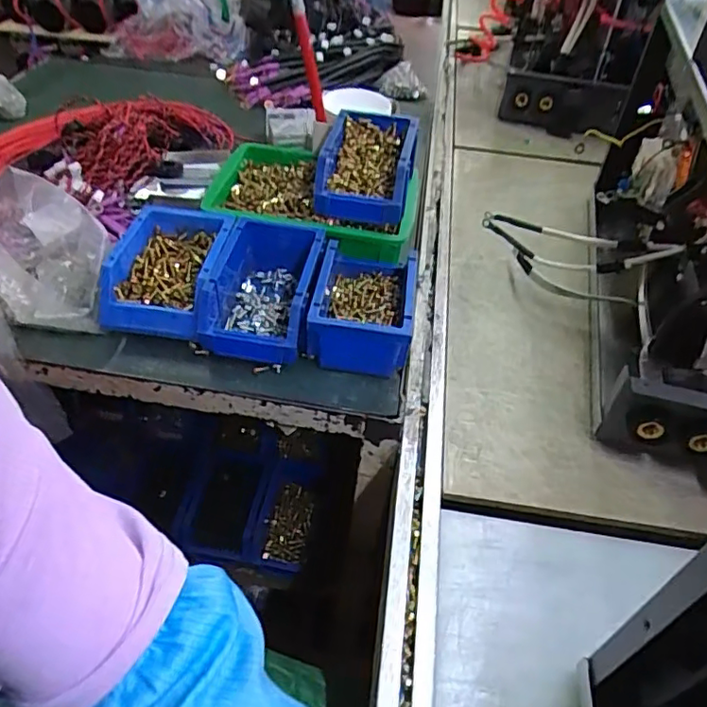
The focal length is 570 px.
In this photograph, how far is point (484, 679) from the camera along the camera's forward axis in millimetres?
415

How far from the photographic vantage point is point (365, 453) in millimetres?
584

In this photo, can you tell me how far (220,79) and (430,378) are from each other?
768 millimetres

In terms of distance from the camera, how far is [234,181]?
72.1 centimetres

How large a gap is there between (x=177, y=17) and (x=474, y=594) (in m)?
1.13

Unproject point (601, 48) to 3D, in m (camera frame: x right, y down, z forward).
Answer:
(0.495, -0.608, 1.128)

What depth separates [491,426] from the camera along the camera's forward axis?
575 millimetres

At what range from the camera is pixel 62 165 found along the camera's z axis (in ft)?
2.32

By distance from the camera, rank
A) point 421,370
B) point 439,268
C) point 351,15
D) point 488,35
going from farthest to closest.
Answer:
point 488,35
point 351,15
point 439,268
point 421,370

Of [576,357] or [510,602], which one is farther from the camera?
[576,357]

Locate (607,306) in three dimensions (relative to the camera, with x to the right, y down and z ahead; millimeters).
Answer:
(309, -57, 689)

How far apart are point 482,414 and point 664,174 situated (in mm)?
372

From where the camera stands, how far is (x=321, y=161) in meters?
0.62

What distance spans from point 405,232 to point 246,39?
78.5 centimetres

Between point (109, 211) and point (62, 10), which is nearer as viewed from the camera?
point (109, 211)

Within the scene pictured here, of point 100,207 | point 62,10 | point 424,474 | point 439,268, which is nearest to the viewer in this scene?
point 424,474

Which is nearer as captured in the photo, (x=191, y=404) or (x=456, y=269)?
(x=191, y=404)

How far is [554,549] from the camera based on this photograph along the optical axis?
48.9cm

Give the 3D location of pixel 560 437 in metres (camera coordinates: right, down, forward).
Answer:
(0.209, 0.085, 0.573)

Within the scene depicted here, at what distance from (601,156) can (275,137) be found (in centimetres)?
59.9

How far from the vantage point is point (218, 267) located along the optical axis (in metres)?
0.58

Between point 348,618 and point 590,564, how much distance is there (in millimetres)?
476

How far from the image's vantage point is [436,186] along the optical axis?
0.92m
